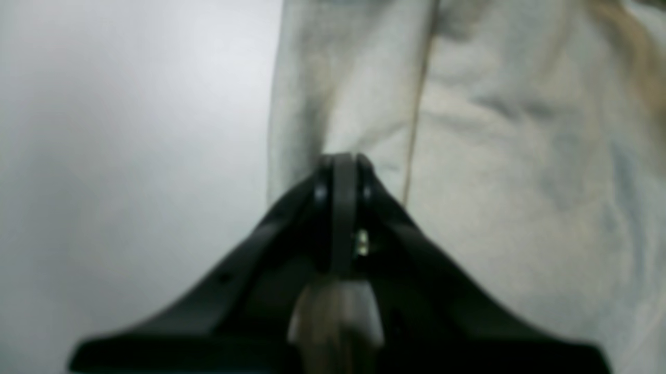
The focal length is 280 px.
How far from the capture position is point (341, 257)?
0.326 feet

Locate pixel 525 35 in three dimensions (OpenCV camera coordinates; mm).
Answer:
(88, -73, 132)

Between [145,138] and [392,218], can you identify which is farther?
[145,138]

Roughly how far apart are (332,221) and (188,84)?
87 mm

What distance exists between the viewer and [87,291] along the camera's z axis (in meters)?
0.124

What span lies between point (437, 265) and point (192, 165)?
0.109 meters

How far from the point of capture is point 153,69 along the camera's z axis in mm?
117

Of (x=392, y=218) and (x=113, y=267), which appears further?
(x=113, y=267)

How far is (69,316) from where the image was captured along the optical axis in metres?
0.124

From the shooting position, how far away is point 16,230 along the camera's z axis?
11.4 centimetres

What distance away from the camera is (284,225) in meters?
0.080

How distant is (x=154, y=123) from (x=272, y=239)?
0.285 feet

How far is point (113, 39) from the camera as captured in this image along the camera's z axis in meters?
0.113

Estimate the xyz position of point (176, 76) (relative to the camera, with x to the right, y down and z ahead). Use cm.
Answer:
(-6.9, -4.8, 11.9)

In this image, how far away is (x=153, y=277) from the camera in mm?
128

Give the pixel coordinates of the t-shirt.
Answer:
[520, 182]

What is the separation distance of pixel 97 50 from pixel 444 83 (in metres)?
0.151

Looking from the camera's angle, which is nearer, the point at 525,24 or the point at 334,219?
the point at 334,219
